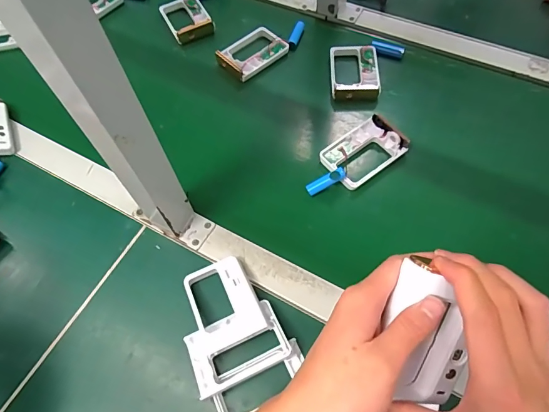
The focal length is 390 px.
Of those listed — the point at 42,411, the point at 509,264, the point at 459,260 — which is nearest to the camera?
the point at 459,260

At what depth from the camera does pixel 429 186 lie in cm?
57.2

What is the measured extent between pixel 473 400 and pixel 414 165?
0.413m

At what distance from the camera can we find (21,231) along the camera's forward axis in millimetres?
489

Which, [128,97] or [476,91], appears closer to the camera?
[128,97]

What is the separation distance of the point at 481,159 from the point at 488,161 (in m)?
0.010

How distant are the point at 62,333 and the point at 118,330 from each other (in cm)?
6.2

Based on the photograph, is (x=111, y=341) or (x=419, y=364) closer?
(x=419, y=364)

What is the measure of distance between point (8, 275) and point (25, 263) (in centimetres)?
2.4

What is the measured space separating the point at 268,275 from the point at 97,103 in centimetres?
25.0

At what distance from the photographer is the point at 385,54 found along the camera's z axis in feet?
1.951

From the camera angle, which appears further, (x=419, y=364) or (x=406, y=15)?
(x=406, y=15)

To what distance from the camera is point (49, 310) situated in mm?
430

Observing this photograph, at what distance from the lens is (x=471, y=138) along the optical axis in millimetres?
571

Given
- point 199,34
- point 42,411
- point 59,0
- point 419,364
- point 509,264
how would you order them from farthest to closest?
point 199,34
point 509,264
point 42,411
point 419,364
point 59,0

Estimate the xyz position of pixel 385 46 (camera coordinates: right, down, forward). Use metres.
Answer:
(0.170, -0.246, 0.599)

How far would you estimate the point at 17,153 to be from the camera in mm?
538

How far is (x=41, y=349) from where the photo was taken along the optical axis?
40.9 cm

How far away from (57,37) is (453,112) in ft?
1.713

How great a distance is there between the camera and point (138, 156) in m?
0.335

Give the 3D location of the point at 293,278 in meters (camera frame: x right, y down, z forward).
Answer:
(0.021, 0.080, 0.430)

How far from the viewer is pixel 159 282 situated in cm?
42.8

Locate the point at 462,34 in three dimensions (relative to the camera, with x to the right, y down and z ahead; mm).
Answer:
(304, -277, 629)
